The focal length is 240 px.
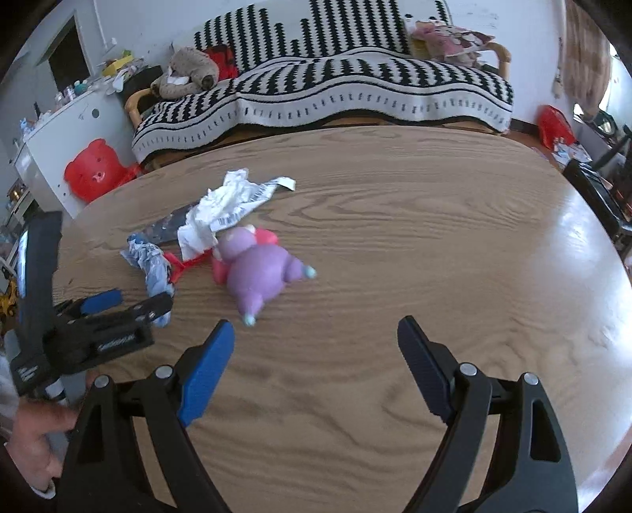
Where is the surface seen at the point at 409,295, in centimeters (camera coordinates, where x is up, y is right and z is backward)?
(-2.8, 6.9, -17.2)

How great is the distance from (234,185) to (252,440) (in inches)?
9.54

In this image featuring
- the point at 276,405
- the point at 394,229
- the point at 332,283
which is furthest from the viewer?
the point at 394,229

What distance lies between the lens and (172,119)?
734 mm

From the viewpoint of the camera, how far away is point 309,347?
16.0 cm

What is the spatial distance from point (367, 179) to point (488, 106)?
81.0 cm

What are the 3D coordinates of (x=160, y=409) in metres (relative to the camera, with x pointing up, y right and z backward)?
(-0.045, -0.047, -0.050)

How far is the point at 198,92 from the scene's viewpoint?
2.558 ft

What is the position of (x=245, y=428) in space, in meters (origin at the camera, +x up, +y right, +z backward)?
(-0.115, -0.048, -0.129)

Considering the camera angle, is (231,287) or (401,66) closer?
(231,287)

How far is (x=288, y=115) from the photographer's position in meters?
0.725

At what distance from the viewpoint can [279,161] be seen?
316mm

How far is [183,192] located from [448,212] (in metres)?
0.355

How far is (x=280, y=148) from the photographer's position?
1.118 feet

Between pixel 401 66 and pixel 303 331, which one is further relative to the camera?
pixel 401 66

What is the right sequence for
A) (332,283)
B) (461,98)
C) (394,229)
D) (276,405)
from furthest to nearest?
(461,98), (394,229), (332,283), (276,405)

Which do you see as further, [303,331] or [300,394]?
[303,331]

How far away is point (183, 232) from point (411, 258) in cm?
21.4

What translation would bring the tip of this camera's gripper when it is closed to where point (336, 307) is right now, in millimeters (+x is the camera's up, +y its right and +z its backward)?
(0, 13, -47)

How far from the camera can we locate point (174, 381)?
2.56 inches

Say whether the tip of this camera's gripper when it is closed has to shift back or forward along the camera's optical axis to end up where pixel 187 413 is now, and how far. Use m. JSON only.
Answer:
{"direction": "back", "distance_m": 0.072}

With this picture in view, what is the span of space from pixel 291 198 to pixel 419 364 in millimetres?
218

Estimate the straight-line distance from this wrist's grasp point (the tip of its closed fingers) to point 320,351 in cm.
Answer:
3.9

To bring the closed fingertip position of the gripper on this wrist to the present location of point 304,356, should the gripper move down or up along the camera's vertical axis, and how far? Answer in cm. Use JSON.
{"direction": "down", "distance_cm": 3.1}

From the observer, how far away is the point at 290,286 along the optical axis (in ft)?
0.632

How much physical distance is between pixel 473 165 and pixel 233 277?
1.047 feet

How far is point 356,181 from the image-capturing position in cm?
26.2
